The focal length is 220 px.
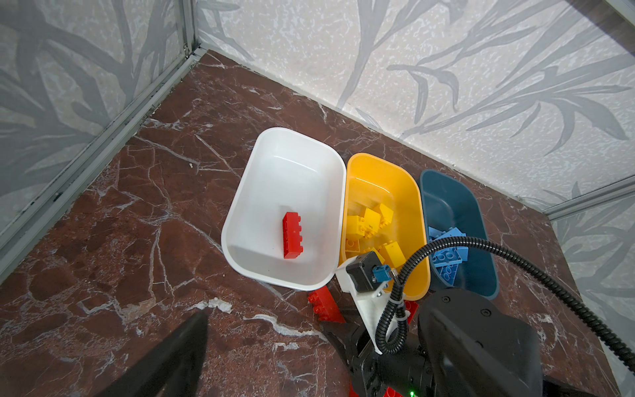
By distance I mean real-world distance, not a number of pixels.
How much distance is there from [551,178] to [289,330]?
86.8 cm

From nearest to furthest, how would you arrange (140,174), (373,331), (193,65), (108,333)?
(373,331)
(108,333)
(140,174)
(193,65)

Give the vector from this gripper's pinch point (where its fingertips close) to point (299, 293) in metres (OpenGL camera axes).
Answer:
(-0.025, -0.088, -0.252)

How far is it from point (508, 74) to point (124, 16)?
0.749 metres

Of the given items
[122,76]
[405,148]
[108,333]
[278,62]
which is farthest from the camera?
[405,148]

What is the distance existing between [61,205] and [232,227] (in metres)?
0.222

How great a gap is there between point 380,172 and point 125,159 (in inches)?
17.68

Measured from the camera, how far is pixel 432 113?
1.924ft

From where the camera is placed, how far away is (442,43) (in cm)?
46.6

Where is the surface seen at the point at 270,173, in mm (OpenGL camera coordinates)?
(-86, 41, -419)

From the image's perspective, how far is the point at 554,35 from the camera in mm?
427

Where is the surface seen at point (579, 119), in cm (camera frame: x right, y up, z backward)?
(63.2, 17.5, -53.4)

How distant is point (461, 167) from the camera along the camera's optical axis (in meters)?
0.702

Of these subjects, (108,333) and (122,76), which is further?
(122,76)

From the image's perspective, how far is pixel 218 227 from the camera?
0.347m

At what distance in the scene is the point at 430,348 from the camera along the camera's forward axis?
9.1 cm

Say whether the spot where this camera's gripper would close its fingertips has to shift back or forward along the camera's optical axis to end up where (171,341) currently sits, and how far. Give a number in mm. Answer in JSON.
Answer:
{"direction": "back", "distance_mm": 19}

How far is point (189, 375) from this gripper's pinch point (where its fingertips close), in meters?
0.049

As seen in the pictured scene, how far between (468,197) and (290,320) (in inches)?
18.52

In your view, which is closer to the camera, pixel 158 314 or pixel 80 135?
pixel 158 314

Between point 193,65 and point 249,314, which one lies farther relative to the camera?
point 193,65

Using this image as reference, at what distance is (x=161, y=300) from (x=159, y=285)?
0.060 ft

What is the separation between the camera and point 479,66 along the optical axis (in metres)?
0.487

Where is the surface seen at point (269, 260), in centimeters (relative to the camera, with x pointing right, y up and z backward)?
(-7.3, -9.2, -34.9)

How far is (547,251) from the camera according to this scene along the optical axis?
2.108 ft

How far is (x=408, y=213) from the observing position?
1.485 feet

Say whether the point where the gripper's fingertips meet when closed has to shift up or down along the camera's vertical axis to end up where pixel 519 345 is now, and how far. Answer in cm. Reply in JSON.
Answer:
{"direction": "down", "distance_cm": 3.9}
